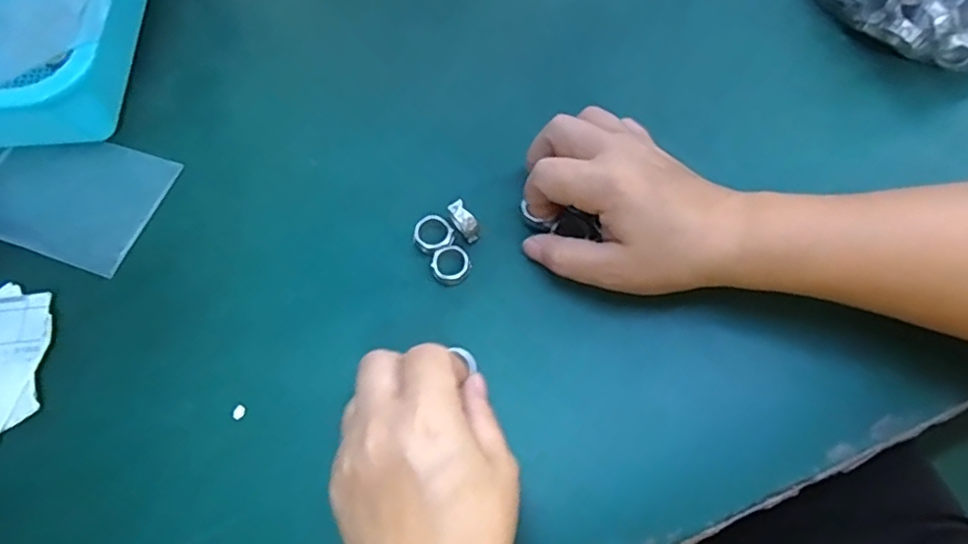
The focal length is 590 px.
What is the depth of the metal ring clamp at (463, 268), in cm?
32.6
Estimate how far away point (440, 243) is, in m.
0.332
